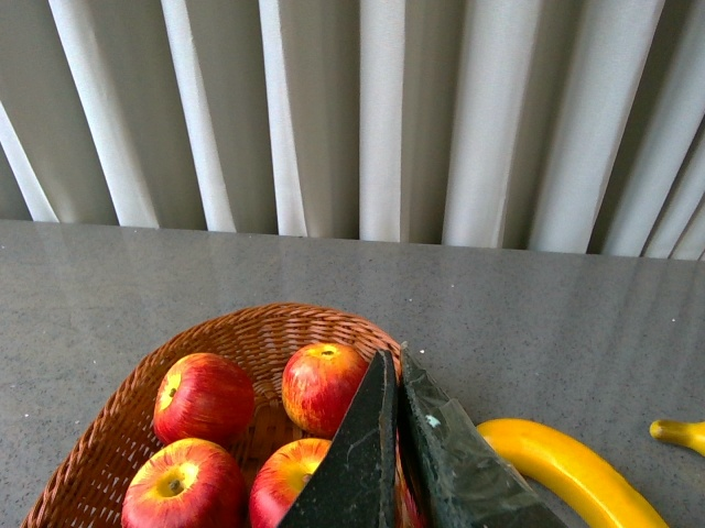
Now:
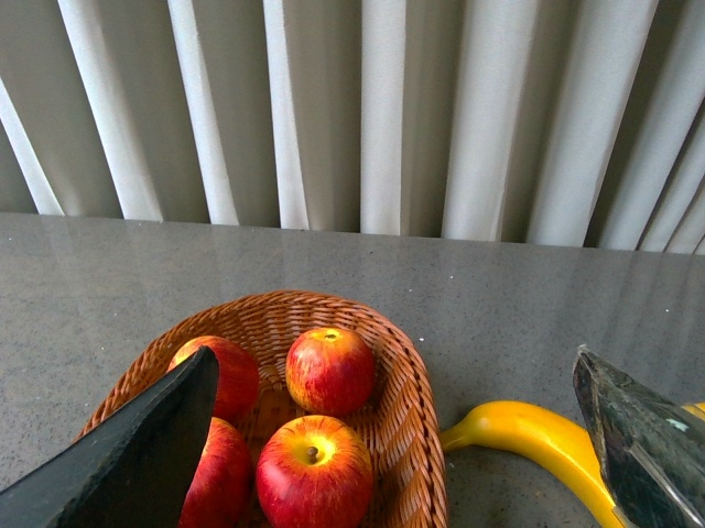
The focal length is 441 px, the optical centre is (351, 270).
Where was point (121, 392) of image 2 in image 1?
[111, 412]
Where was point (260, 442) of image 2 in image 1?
[255, 463]
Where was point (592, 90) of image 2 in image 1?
[595, 95]
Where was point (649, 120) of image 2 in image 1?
[654, 125]
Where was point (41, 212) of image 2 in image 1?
[35, 219]
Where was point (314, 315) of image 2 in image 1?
[311, 328]
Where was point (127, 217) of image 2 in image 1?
[122, 224]
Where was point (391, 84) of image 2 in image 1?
[390, 88]
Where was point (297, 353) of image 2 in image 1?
[294, 371]
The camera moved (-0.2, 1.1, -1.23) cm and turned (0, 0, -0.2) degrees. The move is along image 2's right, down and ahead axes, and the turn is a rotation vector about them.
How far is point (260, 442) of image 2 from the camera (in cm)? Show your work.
In image 1: (255, 463)
Lens distortion: small
Without the rotation = (255, 463) rotated by (0, 0, 0.2) degrees = (254, 463)
Parallax in y = 463 − 442 = 21 px
Pixels from centre = 463 − 270 = 193 px
Depth = (focal length × move down − pixels from centre × move ahead) / parallax = (441 × 1.1 − 193 × (-1.23)) / 21 = (485.1 − (-237.39)) / 21 = 722.49 / 21 = 34.4 cm
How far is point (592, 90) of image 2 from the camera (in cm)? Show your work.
In image 1: (595, 95)
Lens distortion: small
Without the rotation = (595, 95) rotated by (0, 0, 0.2) degrees = (596, 96)
Parallax in y = 96 − 90 = 6 px, too small to triangulate
Depth by eye ≈ 54.8 cm
